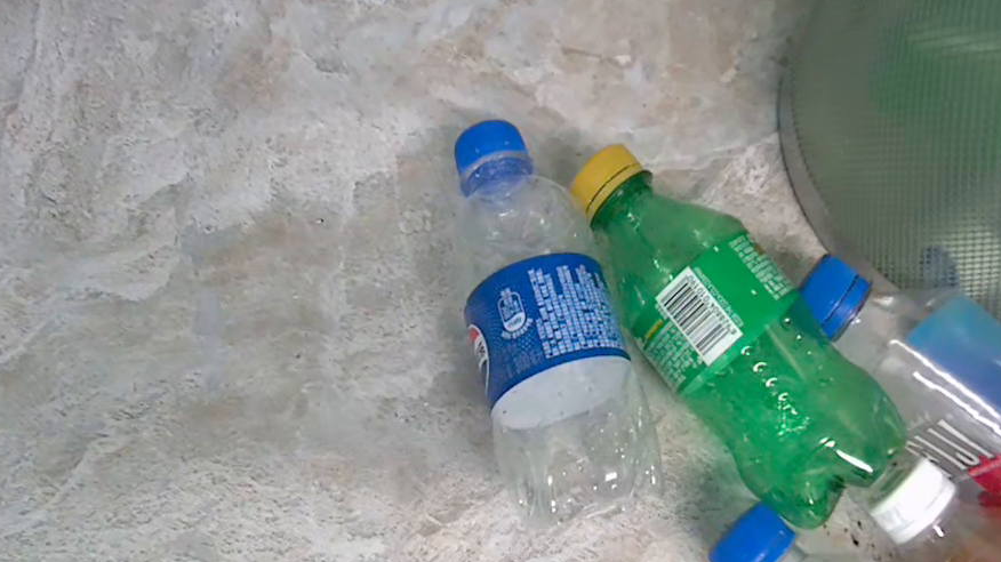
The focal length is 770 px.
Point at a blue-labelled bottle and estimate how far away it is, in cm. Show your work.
Pixel: (562, 386)
Edge pixels: (494, 120), (592, 512)
Size in pixels = √((592 - 494)² + (512 - 120)²) = 404 px
Actual size ≈ 15.4 cm
Distance from the camera = focal length × actual size / size in pixels = 770 × 15.4 / 404 = 29.4 cm
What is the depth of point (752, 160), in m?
0.375
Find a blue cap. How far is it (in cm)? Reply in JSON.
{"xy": [761, 534], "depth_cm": 27.8}
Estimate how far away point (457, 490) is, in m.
0.305
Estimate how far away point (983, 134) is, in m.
0.269
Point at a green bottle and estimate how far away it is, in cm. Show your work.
Pixel: (715, 314)
Edge pixels: (586, 163), (854, 485)
Size in pixels = √((854 - 586)² + (485 - 163)²) = 419 px
Actual size ≈ 15.7 cm
Distance from the camera = focal length × actual size / size in pixels = 770 × 15.7 / 419 = 28.9 cm
